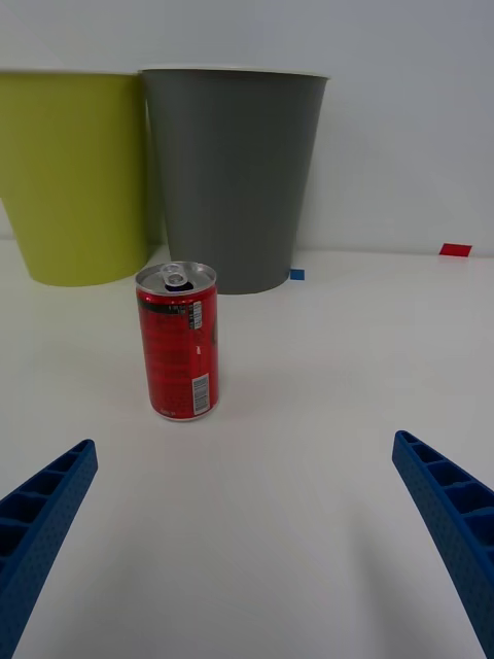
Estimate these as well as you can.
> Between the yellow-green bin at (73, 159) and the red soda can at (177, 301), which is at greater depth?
yellow-green bin
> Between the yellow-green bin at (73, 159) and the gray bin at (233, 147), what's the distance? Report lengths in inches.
6.7
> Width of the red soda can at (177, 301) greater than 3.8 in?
No.
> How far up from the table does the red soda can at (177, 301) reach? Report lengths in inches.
4.0
